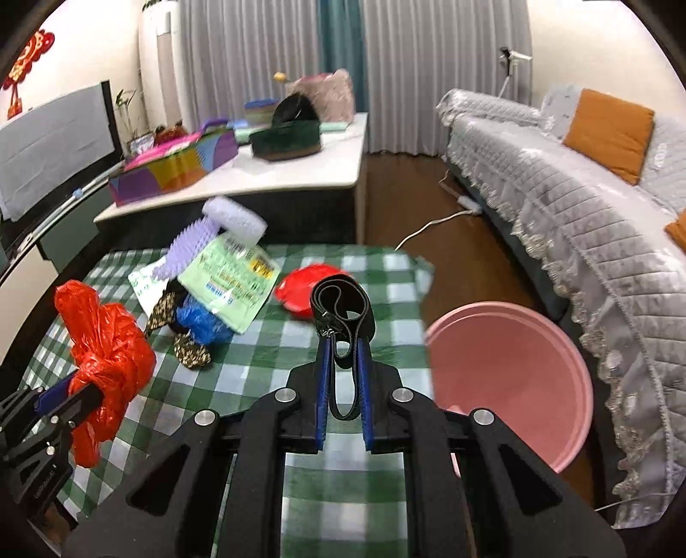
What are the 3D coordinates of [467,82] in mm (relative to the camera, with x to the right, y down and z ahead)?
(992, -1581, 1461)

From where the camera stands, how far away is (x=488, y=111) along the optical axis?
1.19m

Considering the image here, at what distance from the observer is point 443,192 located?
131.7 cm

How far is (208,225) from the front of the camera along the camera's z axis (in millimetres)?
324

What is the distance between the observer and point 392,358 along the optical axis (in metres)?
0.24

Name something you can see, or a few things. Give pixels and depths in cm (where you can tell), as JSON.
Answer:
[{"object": "pink bin", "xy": [510, 386], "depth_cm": 35.3}, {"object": "grey covered sofa", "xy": [579, 206]}, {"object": "white coffee table", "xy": [300, 172], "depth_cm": 37.3}, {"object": "black looped strap", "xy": [341, 301], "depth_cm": 13.4}]

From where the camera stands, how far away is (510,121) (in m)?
1.19

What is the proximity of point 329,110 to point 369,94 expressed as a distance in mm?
1321

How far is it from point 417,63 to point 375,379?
2.24m

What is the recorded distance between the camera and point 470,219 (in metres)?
1.07

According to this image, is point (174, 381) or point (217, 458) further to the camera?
point (174, 381)

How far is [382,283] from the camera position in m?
0.32

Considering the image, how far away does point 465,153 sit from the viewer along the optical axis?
3.750 ft

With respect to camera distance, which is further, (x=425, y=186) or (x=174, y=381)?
(x=425, y=186)

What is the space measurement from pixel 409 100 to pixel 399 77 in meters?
0.21

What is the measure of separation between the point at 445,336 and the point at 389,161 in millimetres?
1778

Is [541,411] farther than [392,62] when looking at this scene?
No

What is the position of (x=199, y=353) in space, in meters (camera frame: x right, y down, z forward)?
(-0.150, 0.075, 0.239)
